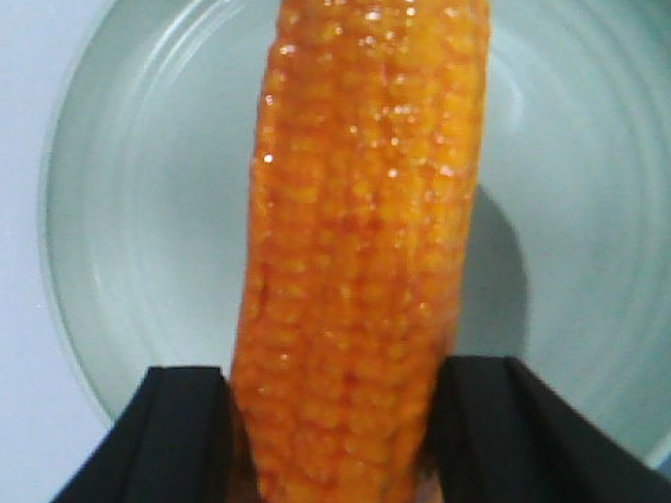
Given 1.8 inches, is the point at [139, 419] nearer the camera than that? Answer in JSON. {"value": false}
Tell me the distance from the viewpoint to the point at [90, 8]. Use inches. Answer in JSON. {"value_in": 9.5}
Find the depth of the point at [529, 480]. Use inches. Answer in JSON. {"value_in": 3.5}
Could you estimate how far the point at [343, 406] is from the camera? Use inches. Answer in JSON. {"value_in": 4.2}
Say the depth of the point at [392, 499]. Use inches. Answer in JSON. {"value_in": 4.3}
